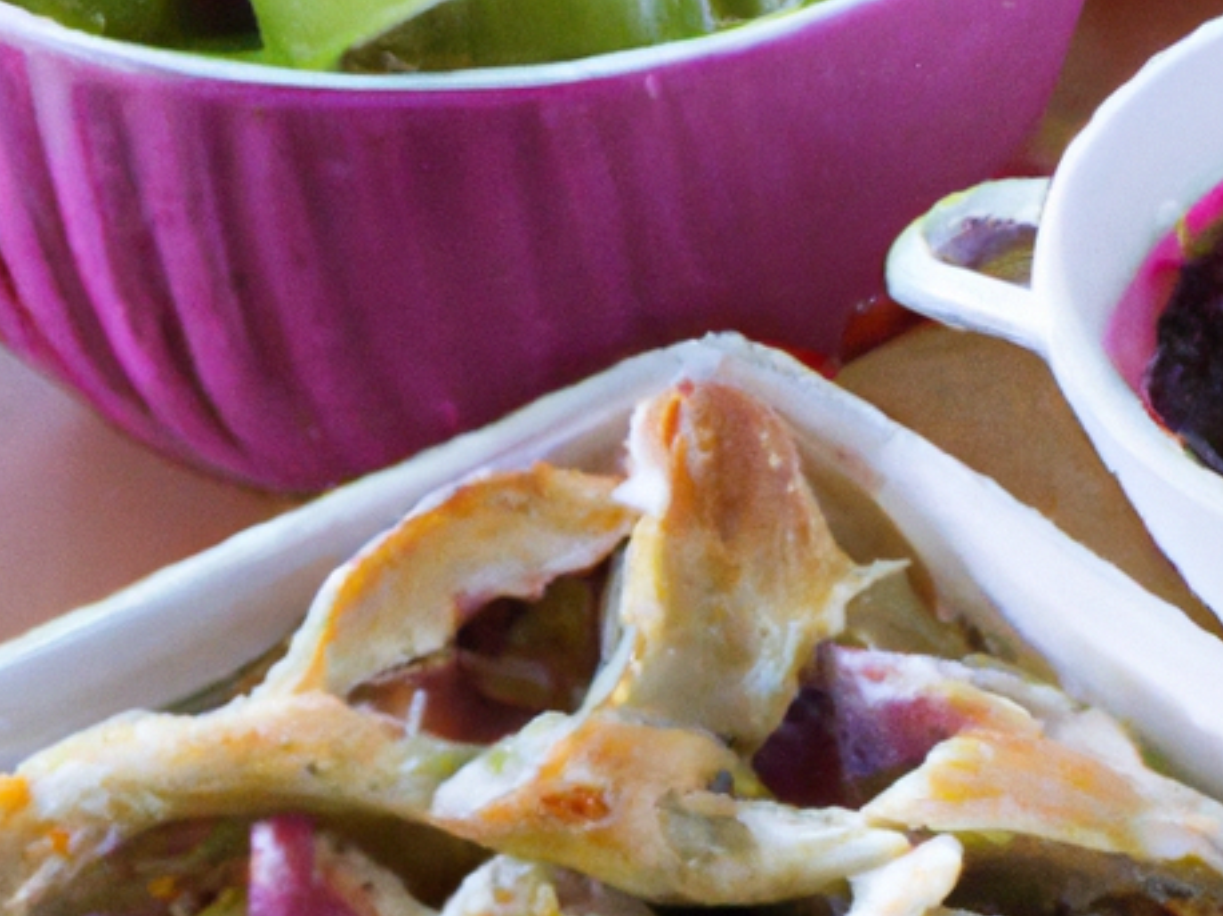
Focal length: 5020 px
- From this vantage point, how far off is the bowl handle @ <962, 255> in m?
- 0.577 meters.
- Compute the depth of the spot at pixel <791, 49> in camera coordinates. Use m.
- 0.574 meters.
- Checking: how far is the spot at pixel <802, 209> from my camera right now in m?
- 0.593 meters.
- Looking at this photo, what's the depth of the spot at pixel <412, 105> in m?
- 0.561 meters.
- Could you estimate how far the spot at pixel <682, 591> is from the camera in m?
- 0.541 meters.
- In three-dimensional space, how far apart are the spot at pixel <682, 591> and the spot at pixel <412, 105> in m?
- 0.067 meters.
